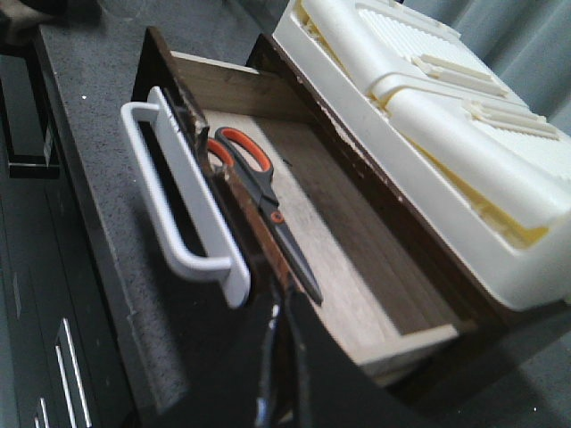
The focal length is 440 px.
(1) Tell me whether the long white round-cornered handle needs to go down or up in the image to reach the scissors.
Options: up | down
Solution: up
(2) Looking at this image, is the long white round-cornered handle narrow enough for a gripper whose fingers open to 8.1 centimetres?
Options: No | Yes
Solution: Yes
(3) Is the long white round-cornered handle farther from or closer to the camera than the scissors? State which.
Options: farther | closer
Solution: closer
